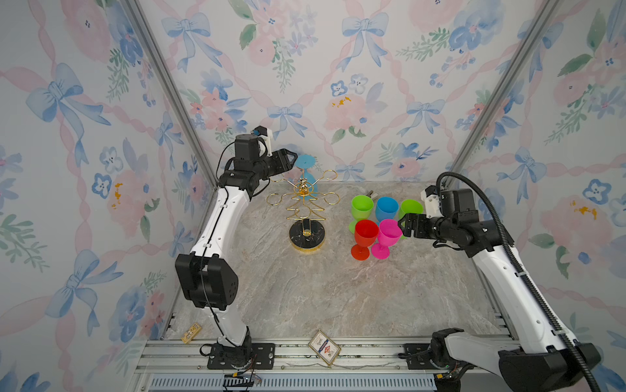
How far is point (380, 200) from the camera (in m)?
0.95
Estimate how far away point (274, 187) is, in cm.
121.5
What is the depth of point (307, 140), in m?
1.08
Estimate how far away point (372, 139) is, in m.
1.08
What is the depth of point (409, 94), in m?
0.93
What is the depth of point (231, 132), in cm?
105.0
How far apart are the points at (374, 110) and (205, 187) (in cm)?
86.1
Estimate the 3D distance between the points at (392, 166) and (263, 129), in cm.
71.7
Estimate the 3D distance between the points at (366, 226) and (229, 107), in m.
0.70
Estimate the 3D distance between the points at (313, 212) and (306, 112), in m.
0.41
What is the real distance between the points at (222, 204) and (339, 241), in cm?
59.3
